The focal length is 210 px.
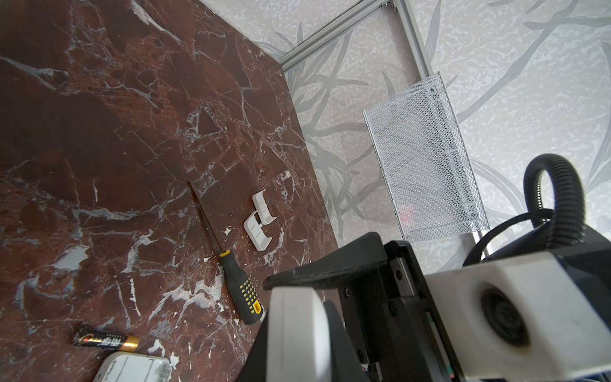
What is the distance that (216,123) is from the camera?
1.146 ft

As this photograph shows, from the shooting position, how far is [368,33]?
0.619 metres

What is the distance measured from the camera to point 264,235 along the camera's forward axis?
0.373 m

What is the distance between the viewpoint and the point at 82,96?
20.2 cm

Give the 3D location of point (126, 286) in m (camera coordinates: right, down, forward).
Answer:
(-0.159, 0.080, 0.191)

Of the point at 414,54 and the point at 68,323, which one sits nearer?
the point at 68,323

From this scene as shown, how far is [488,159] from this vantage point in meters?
0.549

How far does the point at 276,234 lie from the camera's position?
40.9cm

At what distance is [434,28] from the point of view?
0.557 metres

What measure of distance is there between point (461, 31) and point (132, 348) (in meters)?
0.814

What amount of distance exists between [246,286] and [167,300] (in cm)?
9.0

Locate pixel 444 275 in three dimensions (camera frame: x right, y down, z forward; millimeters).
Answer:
(76, 43, 116)

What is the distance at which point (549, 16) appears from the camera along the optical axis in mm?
473

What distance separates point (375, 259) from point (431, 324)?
0.140 ft

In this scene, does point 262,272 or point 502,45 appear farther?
point 502,45

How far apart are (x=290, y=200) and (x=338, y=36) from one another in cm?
50.3

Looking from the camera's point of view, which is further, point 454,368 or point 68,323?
point 68,323
